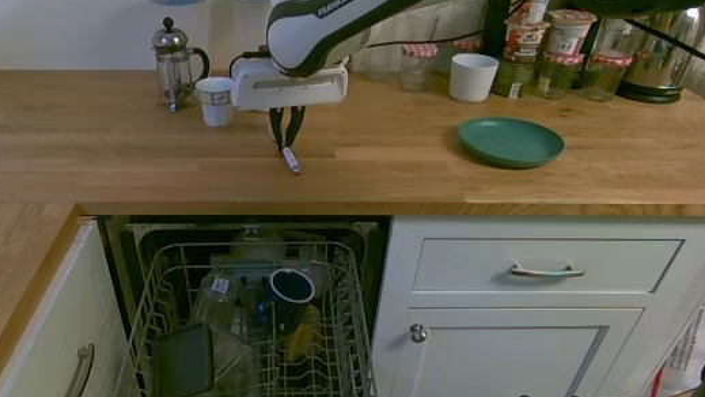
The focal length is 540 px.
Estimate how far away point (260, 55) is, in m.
0.857
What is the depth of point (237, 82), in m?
0.870
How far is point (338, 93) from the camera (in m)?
0.929
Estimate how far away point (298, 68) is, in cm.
71.4
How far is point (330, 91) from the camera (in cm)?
92.3
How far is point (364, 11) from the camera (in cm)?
62.3
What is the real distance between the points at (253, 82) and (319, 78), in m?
0.115
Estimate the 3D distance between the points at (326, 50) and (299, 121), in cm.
28.2
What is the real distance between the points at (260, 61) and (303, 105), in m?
0.115
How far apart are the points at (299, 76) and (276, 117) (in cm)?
21.1
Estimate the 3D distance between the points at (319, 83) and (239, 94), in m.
0.139
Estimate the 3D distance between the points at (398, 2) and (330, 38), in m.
0.098
